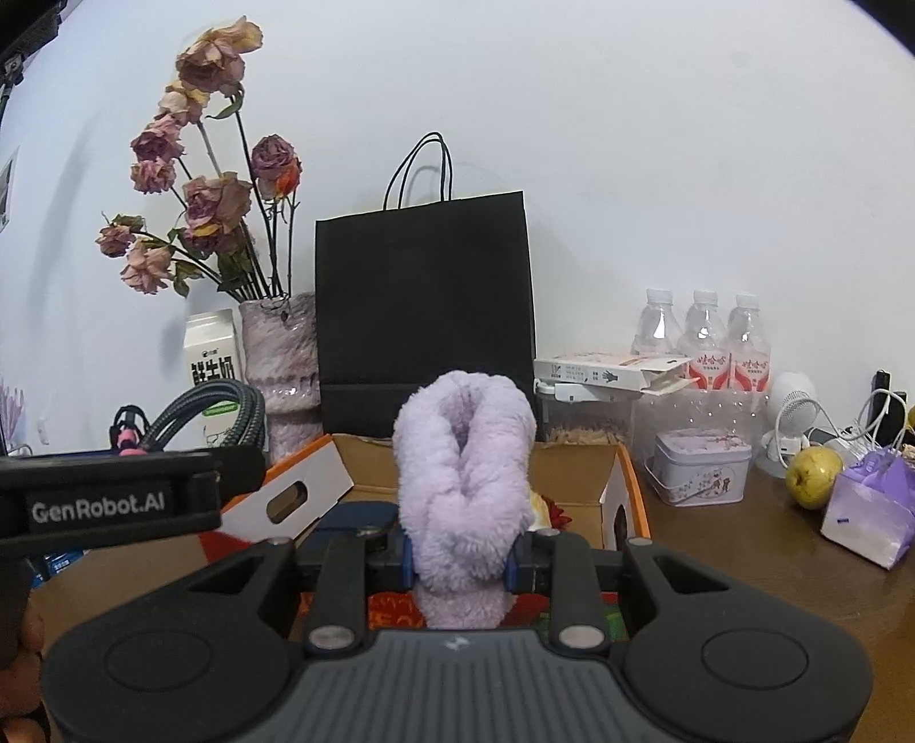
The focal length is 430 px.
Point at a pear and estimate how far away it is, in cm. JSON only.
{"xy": [812, 469], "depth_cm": 32.8}
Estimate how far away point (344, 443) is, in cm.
48.7
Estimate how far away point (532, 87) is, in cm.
44.1
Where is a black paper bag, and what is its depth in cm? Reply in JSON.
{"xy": [424, 309], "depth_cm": 44.7}
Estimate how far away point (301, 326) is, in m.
0.493
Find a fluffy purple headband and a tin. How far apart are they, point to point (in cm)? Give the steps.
Fluffy purple headband: at (464, 458), depth ≈ 12.4 cm
Tin: at (701, 466), depth ≈ 39.2 cm
Difference across the image ≈ 25.7 cm
Depth difference = 39.2 − 12.4 = 26.8 cm
Straight-line distance = √(difference across the image² + depth difference²) = √(25.7² + 26.8²) = 37.1 cm
